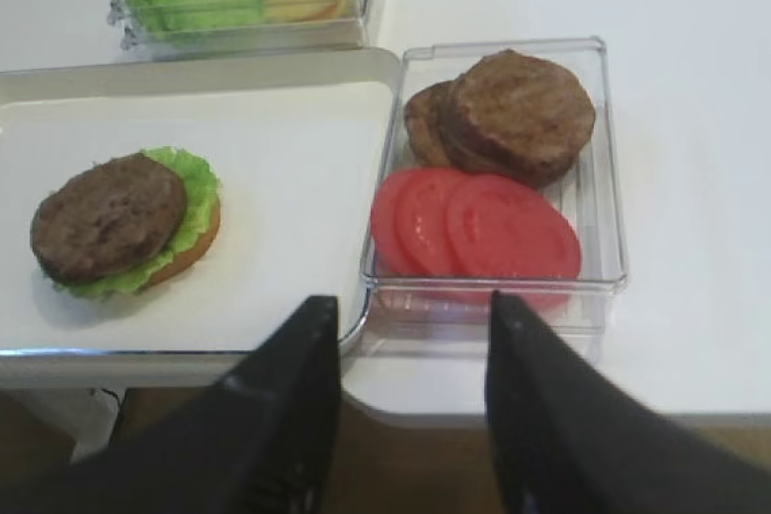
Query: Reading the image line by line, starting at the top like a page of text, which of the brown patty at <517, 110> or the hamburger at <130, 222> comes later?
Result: the hamburger
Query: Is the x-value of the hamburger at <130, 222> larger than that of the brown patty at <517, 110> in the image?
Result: no
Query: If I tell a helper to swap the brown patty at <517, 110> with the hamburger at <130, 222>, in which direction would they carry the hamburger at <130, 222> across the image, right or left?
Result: right
